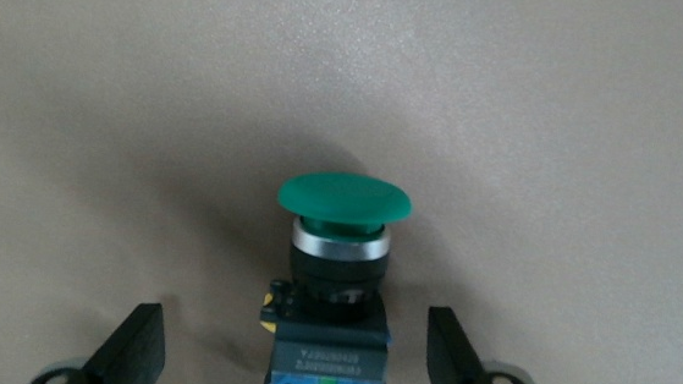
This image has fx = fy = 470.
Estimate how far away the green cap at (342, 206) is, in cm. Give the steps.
Real size ≈ 3.7 cm
Edge pixels: (282, 206), (411, 206)
Size in pixels = 411 - 282 = 129 px
Distance = focal length × real size / size in pixels = 470 × 3.7 / 129 = 13.5 cm
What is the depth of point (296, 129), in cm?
15.6
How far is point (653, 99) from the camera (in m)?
0.154
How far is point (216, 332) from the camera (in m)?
0.162
